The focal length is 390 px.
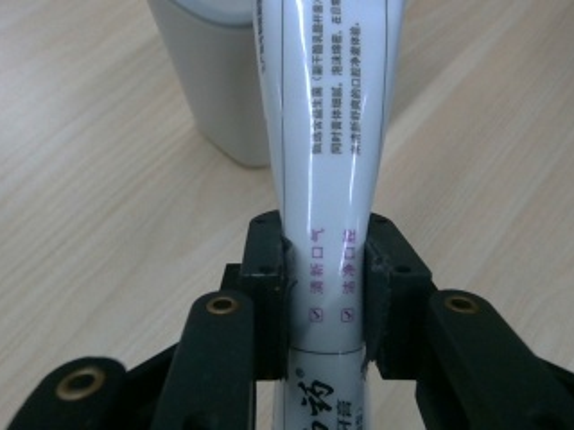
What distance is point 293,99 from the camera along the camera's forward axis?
8.8 cm

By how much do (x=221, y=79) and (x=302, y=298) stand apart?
12.7 cm

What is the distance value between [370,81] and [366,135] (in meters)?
0.012

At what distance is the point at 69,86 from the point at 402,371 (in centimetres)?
29.2

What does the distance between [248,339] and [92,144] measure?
9.34 inches

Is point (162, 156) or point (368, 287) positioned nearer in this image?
point (368, 287)

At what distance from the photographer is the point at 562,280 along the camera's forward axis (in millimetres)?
215

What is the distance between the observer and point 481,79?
274mm

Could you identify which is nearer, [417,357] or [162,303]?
[417,357]

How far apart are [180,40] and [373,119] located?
11.9cm

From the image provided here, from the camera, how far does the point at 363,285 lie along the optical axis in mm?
90

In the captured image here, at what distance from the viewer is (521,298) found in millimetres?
212

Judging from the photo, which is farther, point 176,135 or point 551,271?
point 176,135

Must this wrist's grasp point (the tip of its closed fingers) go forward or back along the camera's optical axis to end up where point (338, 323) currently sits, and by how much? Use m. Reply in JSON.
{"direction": "back", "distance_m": 0.026}

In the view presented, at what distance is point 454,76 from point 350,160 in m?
0.231

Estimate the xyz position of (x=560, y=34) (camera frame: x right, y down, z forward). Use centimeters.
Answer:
(20.6, -13.6, 29.1)

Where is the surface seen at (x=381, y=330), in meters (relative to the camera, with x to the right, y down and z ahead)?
(0.019, 0.023, 0.078)

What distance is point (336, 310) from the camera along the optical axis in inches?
3.47

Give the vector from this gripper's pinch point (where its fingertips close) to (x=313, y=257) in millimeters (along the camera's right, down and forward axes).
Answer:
(-4, 2, -24)

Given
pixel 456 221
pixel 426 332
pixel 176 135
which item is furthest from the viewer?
pixel 176 135

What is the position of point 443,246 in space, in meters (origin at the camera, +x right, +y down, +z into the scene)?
(0.091, 0.018, 0.224)

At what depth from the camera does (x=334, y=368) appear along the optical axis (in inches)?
3.45

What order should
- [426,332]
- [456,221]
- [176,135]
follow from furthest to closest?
[176,135] → [456,221] → [426,332]

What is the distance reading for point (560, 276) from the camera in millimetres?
216

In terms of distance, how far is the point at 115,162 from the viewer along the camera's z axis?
9.79 inches

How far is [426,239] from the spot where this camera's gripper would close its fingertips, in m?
0.133

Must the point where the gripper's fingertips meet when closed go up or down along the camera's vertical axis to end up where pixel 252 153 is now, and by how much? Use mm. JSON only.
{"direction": "up", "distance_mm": 44}
